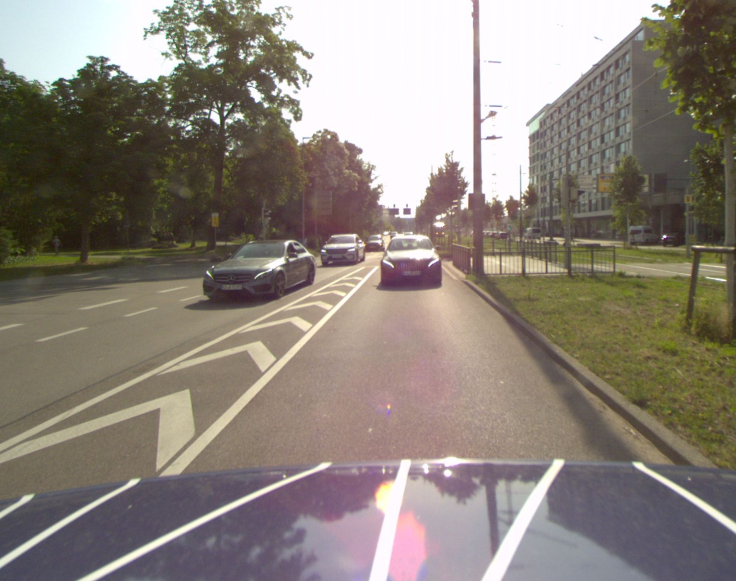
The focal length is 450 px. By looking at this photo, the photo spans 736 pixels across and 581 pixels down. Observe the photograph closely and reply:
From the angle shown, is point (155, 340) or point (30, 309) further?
point (30, 309)

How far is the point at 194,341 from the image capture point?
7734 mm

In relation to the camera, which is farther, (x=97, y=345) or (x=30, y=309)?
(x=30, y=309)

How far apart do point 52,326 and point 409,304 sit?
23.5ft

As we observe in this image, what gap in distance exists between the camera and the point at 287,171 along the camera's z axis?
2892 cm

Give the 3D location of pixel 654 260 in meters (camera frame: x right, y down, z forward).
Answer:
(13.68, -1.41, 20.35)

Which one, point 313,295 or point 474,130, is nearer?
point 313,295

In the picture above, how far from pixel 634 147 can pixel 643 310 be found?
6955 cm

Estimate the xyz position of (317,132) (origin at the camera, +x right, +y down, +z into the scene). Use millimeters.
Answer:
(-4904, -15769, 44136)

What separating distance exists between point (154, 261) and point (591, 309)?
28476 mm

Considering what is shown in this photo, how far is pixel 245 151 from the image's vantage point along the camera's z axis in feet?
92.6

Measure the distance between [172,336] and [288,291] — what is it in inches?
165

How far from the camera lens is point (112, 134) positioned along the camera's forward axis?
27.2 m

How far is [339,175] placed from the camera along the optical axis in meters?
46.3

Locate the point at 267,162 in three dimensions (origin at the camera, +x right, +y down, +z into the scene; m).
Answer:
(-6.26, -8.23, 28.75)

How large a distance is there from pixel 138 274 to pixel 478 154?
16074 millimetres

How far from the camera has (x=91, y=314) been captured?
10.8m

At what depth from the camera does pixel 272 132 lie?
28.6 metres

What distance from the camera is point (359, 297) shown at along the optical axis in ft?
39.0

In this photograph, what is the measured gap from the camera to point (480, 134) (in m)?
14.4

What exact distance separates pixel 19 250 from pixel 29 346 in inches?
875

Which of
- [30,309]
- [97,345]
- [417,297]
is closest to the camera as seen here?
[97,345]

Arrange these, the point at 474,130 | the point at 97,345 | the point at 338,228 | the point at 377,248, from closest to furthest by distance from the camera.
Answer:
the point at 97,345 → the point at 474,130 → the point at 377,248 → the point at 338,228
